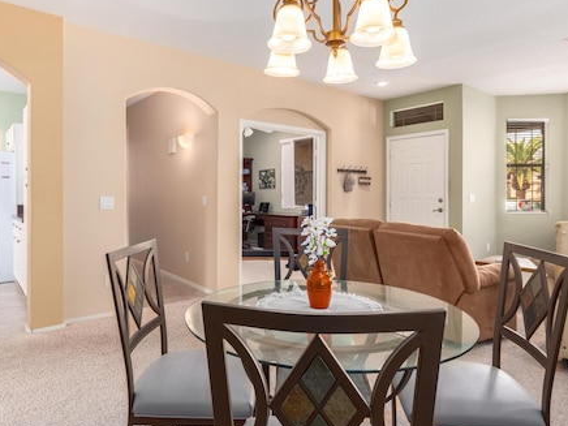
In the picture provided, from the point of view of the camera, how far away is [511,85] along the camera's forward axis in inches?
222

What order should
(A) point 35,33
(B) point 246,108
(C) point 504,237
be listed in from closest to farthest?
(A) point 35,33
(B) point 246,108
(C) point 504,237

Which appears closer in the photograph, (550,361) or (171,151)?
(550,361)

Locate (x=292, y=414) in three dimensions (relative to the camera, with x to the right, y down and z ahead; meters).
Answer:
(0.02, 0.48, 0.97)

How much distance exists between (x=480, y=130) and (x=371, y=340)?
5.37 m

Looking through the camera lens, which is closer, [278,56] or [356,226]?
[278,56]

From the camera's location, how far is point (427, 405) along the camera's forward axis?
3.03 ft

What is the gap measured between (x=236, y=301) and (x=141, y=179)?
4986 millimetres

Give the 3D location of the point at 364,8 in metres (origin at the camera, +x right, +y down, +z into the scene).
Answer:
(0.34, -0.89, 1.73)

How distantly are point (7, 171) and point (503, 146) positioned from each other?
6.99 meters

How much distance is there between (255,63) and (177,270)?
9.14 feet

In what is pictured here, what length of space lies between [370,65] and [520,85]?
2.50 metres

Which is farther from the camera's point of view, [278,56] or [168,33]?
[168,33]

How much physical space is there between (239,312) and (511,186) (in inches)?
260

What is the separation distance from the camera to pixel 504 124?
20.6 feet

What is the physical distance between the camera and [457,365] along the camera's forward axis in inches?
67.2

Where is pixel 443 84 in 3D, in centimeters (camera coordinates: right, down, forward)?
(216, -176, 552)

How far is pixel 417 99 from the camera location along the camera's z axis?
5.98 metres

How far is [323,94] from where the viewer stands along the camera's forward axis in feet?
17.9

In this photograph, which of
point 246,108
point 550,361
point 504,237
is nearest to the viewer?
point 550,361

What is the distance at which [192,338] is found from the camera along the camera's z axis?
126 inches

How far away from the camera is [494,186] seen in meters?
6.26

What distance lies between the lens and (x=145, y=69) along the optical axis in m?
3.82
